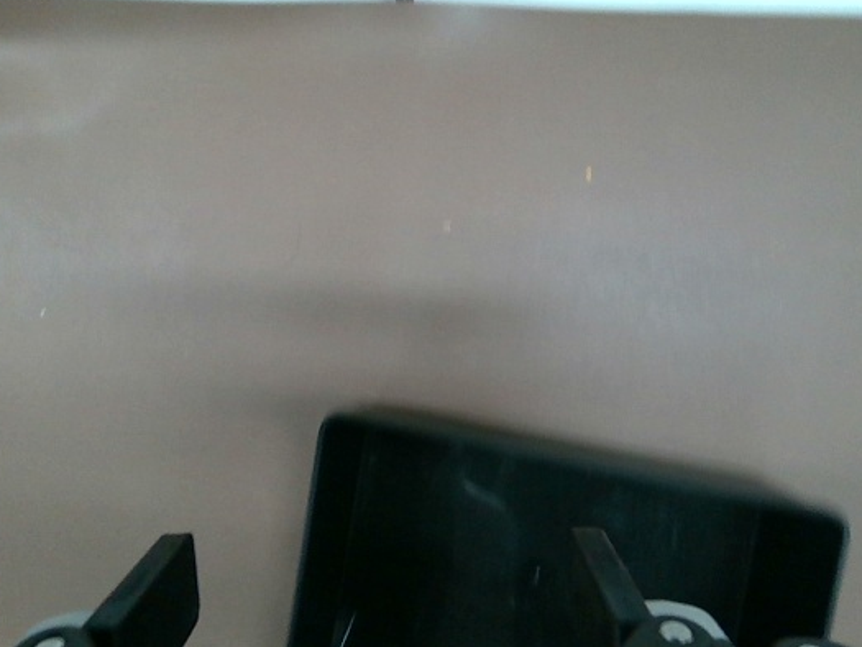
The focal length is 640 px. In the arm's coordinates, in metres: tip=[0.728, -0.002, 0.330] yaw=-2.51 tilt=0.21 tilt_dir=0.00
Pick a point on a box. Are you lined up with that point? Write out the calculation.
Box: at (554, 570)
Where the gripper would land: (480, 388)
Offset right in the image ≈ 0.054 m
Offset up in the image ≈ -0.139 m
Image right, in the arm's axes = (cos(yaw), sin(yaw)) = (cos(-2.51), sin(-2.51)) = (-0.807, -0.590)
Image up, in the arm's axes = (-sin(yaw), cos(yaw)) = (0.590, -0.807)
Move = offset right × image right + offset up × image up = 0.054 × (-0.807, -0.590) + (-0.139) × (0.590, -0.807) = (-0.126, 0.080) m
Goal = tip + move = (0.728, -0.002) + (-0.126, 0.080) = (0.602, 0.078) m
Length of the move = √((-0.126)² + 0.080²) = 0.149 m
Lined up (within 0.02 m)? 0.149 ≥ 0.02, so no
